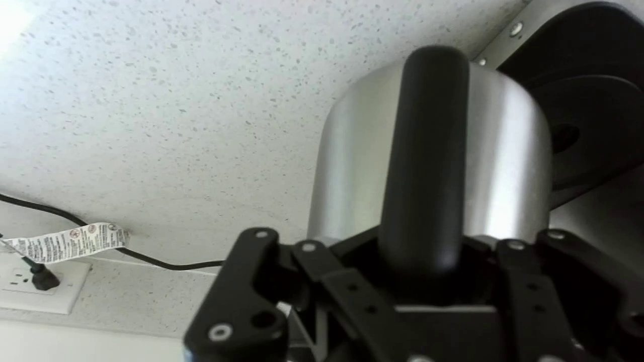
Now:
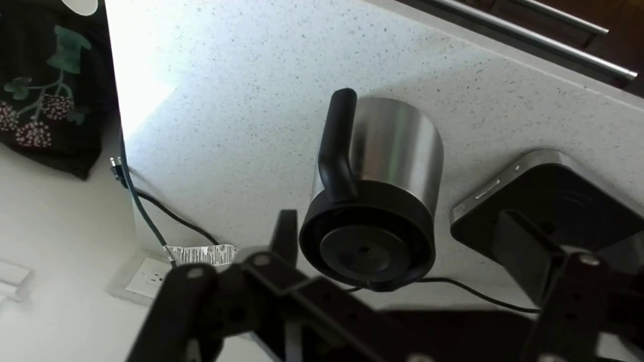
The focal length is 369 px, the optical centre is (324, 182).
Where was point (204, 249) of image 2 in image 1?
[64, 235]
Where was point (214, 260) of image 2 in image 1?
[81, 247]
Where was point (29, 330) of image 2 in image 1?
out of view
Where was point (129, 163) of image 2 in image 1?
out of view
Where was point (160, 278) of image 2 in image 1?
[25, 279]
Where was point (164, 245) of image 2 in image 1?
[1, 239]
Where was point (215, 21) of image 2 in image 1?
out of view
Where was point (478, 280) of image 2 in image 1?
hidden
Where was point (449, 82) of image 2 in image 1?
out of view
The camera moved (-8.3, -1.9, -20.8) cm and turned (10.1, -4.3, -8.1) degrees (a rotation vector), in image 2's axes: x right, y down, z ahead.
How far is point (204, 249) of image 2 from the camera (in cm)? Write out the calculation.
In image 1: (64, 235)
Lens distortion: small
Without the rotation = (64, 235) rotated by (-10.1, 4.3, 8.1) degrees = (87, 264)
Parallax in x = 87 - 204 = -117 px
Pixels from centre = 87 - 324 = -237 px
Depth = (focal length × move right - pixels from centre × move ahead) / parallax = (369 × (-8.3) - (-237) × (-20.8)) / (-117) = (-3062.7 - 4929.6) / (-117) = -7992.3 / (-117) = 68.3 cm
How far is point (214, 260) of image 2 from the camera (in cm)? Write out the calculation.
In image 1: (81, 247)
Lens distortion: small
Without the rotation = (81, 247) rotated by (-10.1, 4.3, 8.1) degrees = (99, 278)
Parallax in x = 99 - 214 = -115 px
Pixels from centre = 99 - 324 = -225 px
Depth = (focal length × move right - pixels from centre × move ahead) / parallax = (369 × (-8.3) - (-225) × (-20.8)) / (-115) = (-3062.7 - 4680) / (-115) = -7742.7 / (-115) = 67.3 cm
